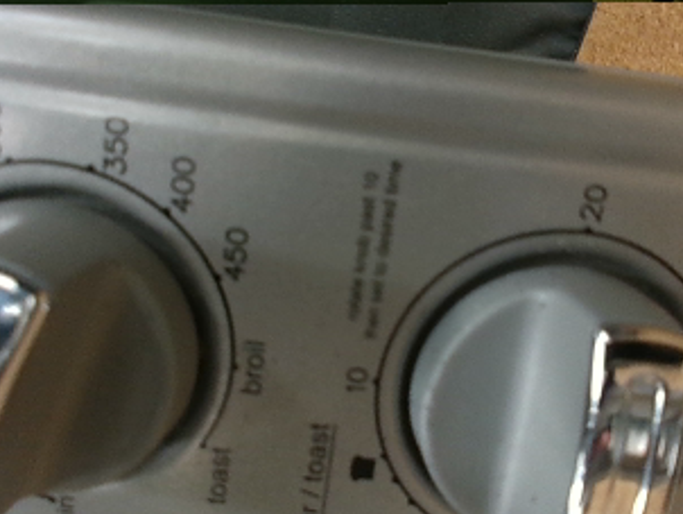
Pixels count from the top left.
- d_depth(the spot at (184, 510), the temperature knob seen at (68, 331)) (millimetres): 21
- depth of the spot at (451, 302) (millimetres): 84
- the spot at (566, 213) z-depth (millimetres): 81
